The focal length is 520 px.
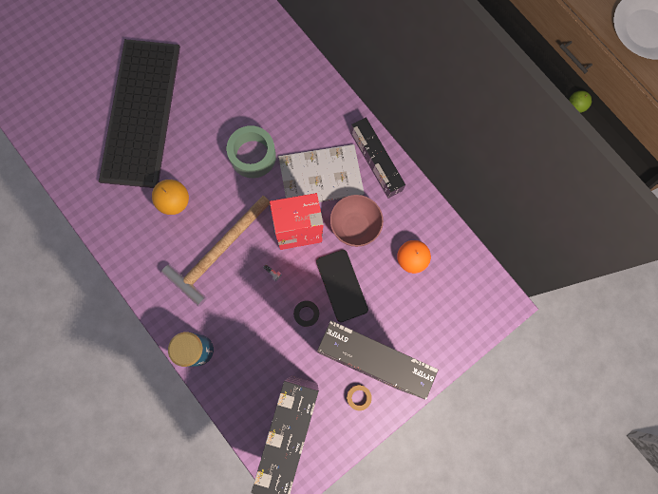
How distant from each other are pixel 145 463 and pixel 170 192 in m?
1.175

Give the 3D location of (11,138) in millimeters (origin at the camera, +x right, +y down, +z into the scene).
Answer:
(-726, -249, 1199)

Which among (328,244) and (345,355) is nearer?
(345,355)

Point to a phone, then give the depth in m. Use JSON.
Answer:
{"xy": [342, 286], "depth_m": 1.139}

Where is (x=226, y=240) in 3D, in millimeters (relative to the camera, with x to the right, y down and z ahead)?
(-224, -13, 1136)

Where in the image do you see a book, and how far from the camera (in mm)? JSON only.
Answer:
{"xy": [322, 173], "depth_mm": 1193}

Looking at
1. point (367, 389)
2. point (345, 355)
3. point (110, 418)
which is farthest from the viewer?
point (110, 418)

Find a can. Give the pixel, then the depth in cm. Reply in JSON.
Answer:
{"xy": [190, 350], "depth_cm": 99.0}

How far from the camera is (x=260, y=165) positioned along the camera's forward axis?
1.151 meters

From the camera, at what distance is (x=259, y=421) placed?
1081mm

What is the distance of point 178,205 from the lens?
112.1 cm

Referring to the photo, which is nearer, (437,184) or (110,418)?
(437,184)

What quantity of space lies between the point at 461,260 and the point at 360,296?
24.8 centimetres

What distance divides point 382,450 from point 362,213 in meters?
1.064

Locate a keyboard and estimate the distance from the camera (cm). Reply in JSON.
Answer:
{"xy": [140, 114], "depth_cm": 120.2}

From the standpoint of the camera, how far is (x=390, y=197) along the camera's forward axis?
1.193m

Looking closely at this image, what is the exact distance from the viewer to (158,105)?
47.56 inches

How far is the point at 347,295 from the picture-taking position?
1.135m

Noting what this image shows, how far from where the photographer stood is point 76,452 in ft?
5.976

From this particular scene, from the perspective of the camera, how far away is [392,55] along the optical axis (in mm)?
1214

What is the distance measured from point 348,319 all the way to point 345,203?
0.258m
